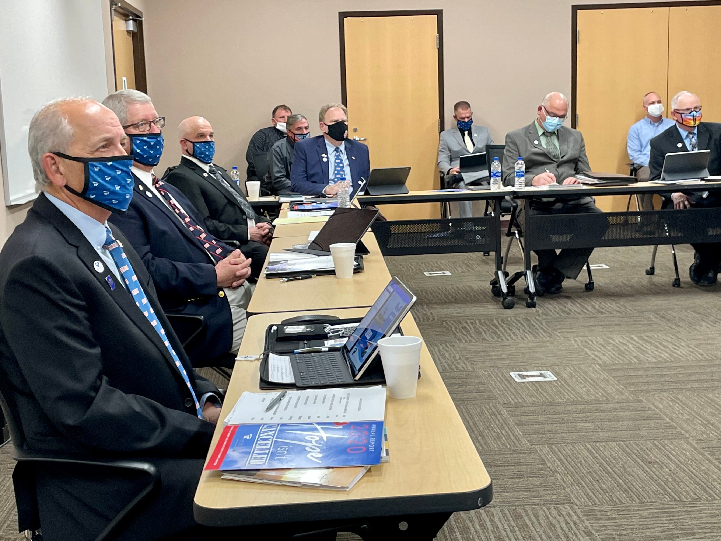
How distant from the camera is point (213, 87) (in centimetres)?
843

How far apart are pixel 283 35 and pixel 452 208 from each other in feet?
8.47

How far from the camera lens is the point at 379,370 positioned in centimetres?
162

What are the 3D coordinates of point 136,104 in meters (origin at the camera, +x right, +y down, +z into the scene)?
(-0.86, -0.64, 3.02)

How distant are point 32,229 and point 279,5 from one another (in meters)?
7.30

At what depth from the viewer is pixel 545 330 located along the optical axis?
4.52 meters

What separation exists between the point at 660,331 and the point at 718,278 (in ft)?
5.52

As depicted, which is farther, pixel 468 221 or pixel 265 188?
pixel 265 188

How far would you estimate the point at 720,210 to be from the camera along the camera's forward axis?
5.11 m

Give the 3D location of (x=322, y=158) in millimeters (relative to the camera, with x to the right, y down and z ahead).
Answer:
(-271, -808, 5711)

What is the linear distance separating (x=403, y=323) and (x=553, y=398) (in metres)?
1.64

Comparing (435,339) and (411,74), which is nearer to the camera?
(435,339)

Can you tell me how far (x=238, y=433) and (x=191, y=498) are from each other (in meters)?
0.26

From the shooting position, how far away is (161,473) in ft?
4.95

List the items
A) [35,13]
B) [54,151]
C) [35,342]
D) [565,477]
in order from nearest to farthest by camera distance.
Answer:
[35,342] → [54,151] → [565,477] → [35,13]

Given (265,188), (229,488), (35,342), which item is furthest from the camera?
(265,188)

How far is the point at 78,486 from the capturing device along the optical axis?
149 cm

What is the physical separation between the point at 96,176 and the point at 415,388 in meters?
0.84

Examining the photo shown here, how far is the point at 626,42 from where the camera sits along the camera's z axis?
8653 mm

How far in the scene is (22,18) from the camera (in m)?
3.94

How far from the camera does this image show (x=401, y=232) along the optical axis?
5.05m

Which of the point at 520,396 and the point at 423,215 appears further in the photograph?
the point at 423,215

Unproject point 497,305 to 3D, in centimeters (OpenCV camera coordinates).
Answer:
(90, 23, 517)
